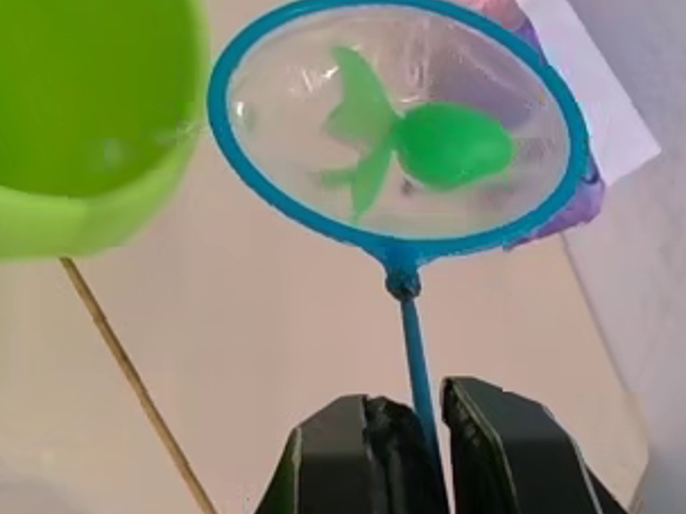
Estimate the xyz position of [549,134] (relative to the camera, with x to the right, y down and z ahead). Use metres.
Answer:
(0.041, -0.024, 0.180)

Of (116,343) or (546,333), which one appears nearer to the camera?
(116,343)

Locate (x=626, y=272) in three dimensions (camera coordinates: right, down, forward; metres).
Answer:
(0.195, 0.012, 0.611)

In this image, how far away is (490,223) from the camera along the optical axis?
0.551ft

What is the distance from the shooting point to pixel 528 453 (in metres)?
0.07

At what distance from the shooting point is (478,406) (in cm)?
8.0

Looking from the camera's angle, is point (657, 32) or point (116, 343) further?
point (657, 32)

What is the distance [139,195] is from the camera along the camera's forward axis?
0.615 feet

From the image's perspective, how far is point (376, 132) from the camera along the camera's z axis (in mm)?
188

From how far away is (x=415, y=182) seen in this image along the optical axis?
0.18 meters

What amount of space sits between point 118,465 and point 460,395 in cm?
22.1

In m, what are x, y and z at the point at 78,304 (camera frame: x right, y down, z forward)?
(-0.086, 0.016, 0.288)

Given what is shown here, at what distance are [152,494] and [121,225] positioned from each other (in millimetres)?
134

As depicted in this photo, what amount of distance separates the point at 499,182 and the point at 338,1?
0.06 metres

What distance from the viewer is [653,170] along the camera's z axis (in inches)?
22.63

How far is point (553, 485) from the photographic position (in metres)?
0.07

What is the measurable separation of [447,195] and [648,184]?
1.455 feet

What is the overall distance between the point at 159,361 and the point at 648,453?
521mm

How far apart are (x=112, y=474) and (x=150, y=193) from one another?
12.4 centimetres

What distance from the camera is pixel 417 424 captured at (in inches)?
3.30
